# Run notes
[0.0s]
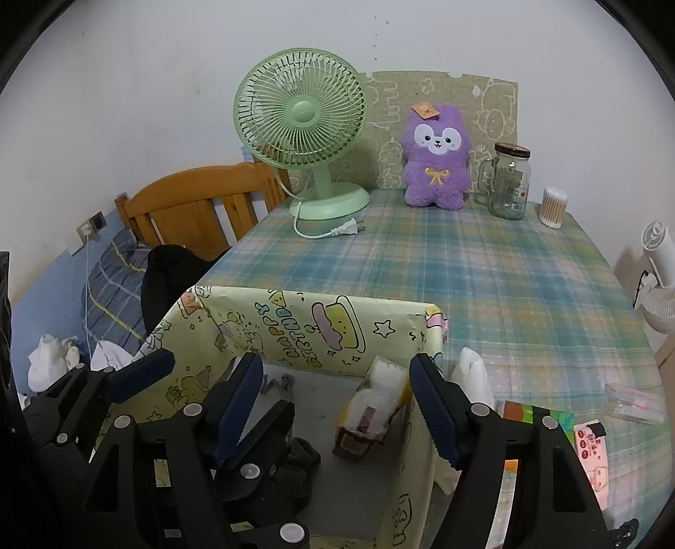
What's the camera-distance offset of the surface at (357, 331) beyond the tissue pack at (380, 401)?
4.5 centimetres
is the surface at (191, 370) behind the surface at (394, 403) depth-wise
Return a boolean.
true
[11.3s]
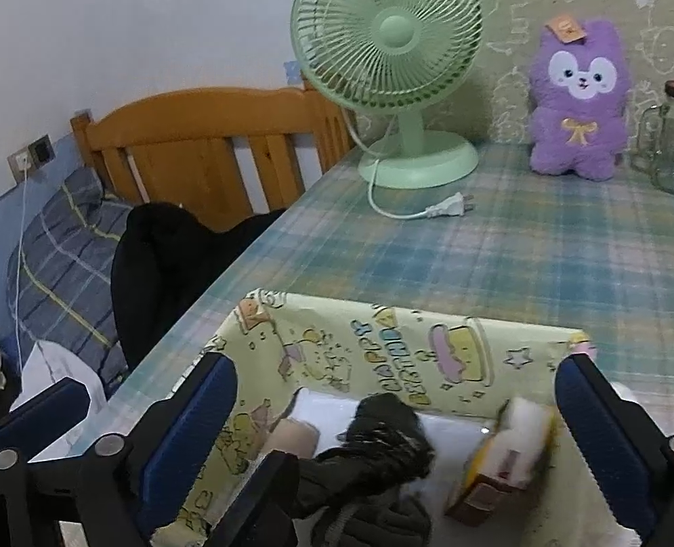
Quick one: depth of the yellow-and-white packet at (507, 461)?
15.3 centimetres
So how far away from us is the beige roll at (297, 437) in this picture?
25.0 centimetres
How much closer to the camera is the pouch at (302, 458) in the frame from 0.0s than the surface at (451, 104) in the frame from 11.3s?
46.0 centimetres
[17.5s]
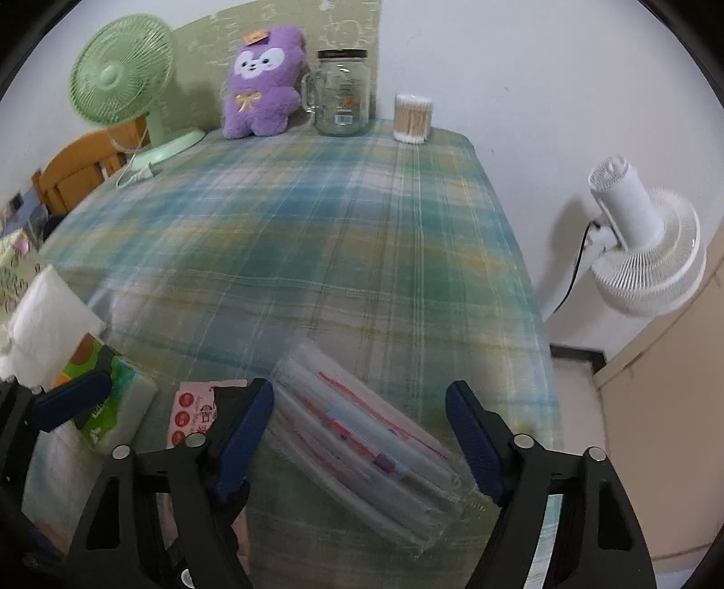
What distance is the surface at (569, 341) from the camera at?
82.0 centimetres
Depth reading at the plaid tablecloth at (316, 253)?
18.6 centimetres
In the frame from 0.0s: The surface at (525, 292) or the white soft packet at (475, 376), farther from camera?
the surface at (525, 292)
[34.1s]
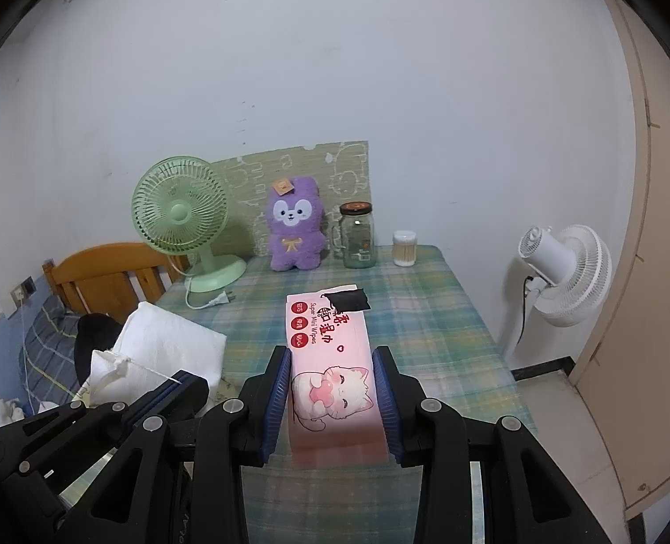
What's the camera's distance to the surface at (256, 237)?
72.1 centimetres
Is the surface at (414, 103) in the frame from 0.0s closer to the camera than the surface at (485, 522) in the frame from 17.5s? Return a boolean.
false
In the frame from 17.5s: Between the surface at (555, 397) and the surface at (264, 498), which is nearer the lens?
the surface at (264, 498)
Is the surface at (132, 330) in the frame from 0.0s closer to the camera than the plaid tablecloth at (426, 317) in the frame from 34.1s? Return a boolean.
false
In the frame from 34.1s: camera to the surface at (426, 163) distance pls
61.4 centimetres
